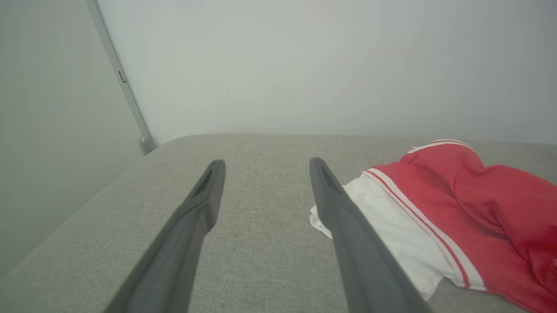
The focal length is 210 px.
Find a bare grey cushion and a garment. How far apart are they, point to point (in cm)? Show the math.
Bare grey cushion: pixel (267, 268), depth ~ 19.5 cm
Garment: pixel (416, 252), depth ~ 19.4 cm
Gap across the image ~ 14.0 cm
Depth gap = 19.5 - 19.4 = 0.1 cm
Distance = sqrt(gap across the image**2 + depth gap**2) = sqrt(14.0**2 + 0.1**2) = 14.0 cm
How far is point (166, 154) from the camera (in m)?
0.414
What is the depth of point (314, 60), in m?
0.535
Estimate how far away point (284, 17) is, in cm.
50.0
